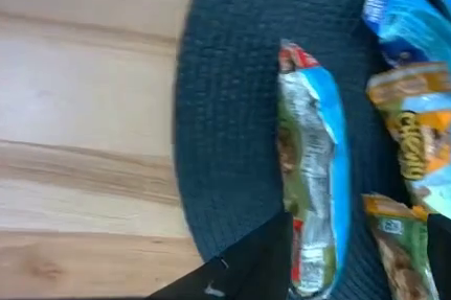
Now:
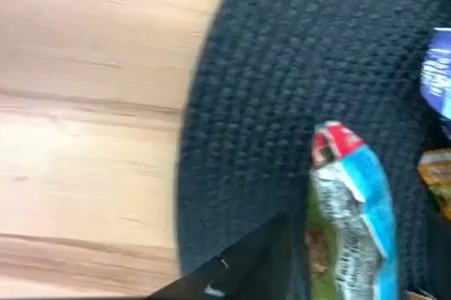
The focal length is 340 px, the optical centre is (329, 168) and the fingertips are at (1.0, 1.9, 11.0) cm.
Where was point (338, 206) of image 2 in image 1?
[300, 105]
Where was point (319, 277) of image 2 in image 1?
[288, 174]
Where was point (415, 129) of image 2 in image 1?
[363, 58]
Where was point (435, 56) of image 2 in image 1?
out of view
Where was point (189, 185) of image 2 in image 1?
[184, 102]
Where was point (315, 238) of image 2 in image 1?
[285, 143]
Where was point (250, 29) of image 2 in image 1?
out of view
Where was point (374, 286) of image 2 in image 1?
[329, 171]
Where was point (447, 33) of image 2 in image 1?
out of view
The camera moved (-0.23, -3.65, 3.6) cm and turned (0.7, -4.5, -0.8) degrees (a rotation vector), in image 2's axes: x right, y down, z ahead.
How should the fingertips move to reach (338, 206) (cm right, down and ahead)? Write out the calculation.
Same point in image 1: (300, 105)
Lens distortion: small
Corrected for the turn = (300, 105) rotated by (-0.7, 4.5, 0.8) degrees = (328, 109)
Parallax in y = 109 - 206 = -97 px
Pixels from centre = 109 - 168 = -59 px
Depth = (focal length * move down - pixels from centre * move ahead) / parallax = (340 * (-3.65) - (-59) * 3.6) / (-97) = (-1241 - (-212.4)) / (-97) = -1028.6 / (-97) = 10.6 cm
Right of the camera = (x - centre x) * depth / focal length = (338 - 329) * 10.6 / 340 = 0.3 cm
Down from the camera = (y - centre y) * depth / focal length = (206 - 168) * 10.6 / 340 = 1.2 cm
From the fingertips = (right, down, depth) - fingertips = (0.3, 1.2, 10.6) - (1.0, 1.9, 11.0) = (-0.7, -0.7, -0.4) cm
Between the fingers? yes
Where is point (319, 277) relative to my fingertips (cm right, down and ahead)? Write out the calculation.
Same point in image 1: (288, 174)
Lens distortion: small
Corrected for the turn = (288, 174) rotated by (-0.7, 4.5, 0.8) degrees = (315, 178)
Parallax in y = 178 - 277 = -99 px
Pixels from centre = 178 - 168 = 10 px
Depth = (focal length * move down - pixels from centre * move ahead) / parallax = (340 * (-3.65) - 10 * 3.6) / (-99) = (-1241 - 36) / (-99) = -1277 / (-99) = 12.9 cm
Right of the camera = (x - centre x) * depth / focal length = (319 - 329) * 12.9 / 340 = -0.4 cm
Down from the camera = (y - centre y) * depth / focal length = (277 - 168) * 12.9 / 340 = 4.1 cm
From the fingertips = (right, down, depth) - fingertips = (-0.4, 4.1, 12.9) - (1.0, 1.9, 11.0) = (-1.4, 2.2, 1.9) cm
Between the fingers? no
